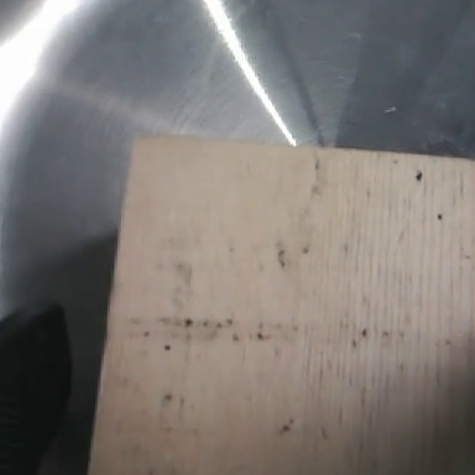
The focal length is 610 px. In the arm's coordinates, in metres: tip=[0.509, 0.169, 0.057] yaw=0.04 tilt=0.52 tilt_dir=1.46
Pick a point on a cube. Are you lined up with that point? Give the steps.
Cube: at (308, 346)
Where the gripper would land: (302, 380)
Offset right in the image ≈ 0.000 m
Offset up in the image ≈ 0.007 m
Image right, in the arm's axes = (cos(yaw), sin(yaw)) = (cos(0.04), sin(0.04)) = (0.999, 0.040)
Image up, in the arm's axes = (-sin(yaw), cos(yaw)) = (-0.040, 0.999)
Move = offset right × image right + offset up × image up = 0.000 × (0.999, 0.040) + 0.007 × (-0.040, 0.999) = (0.000, 0.007) m
Goal = tip + move = (0.509, 0.169) + (0.000, 0.007) = (0.509, 0.176) m
Length of the move = √(0.000² + 0.007²) = 0.007 m
Lined up (within 0.02 m)? 0.007 < 0.02, so yes
